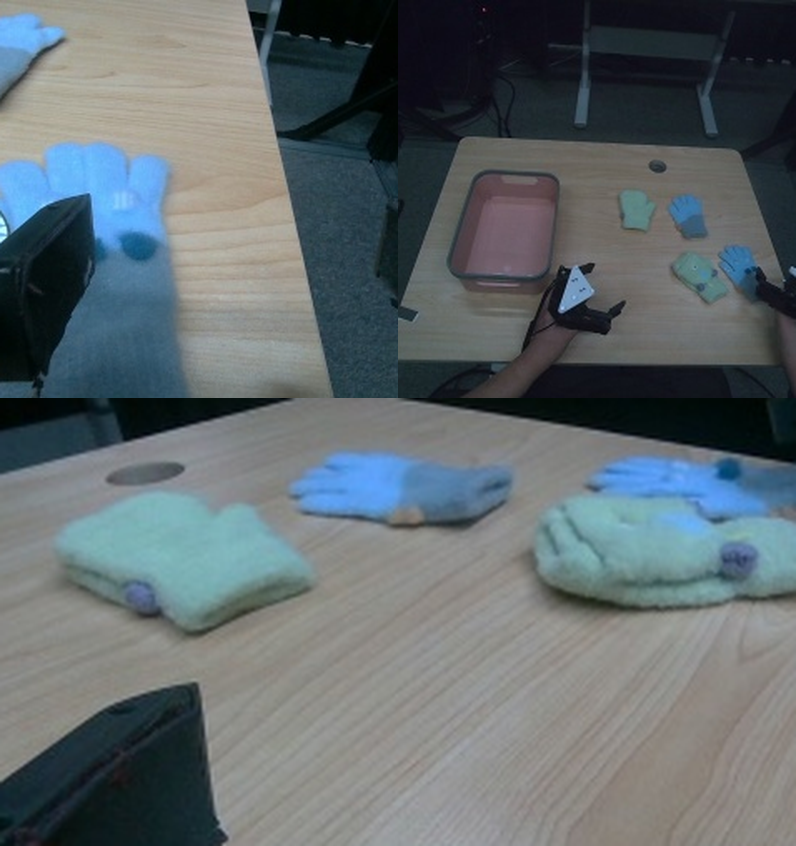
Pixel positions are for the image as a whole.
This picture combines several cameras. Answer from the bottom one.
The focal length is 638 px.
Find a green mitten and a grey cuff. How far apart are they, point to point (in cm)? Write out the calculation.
Green mitten: pixel (182, 560), depth ≈ 26.6 cm
Grey cuff: pixel (402, 484), depth ≈ 35.5 cm
Offset across the image ≈ 10.4 cm
Depth offset = 35.5 - 26.6 = 8.9 cm
Straight-line distance = √(offset across the image² + depth offset²) = √(10.4² + 8.9²) = 13.7 cm
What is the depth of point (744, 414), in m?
0.484
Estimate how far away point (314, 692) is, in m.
0.219
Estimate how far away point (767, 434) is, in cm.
47.7
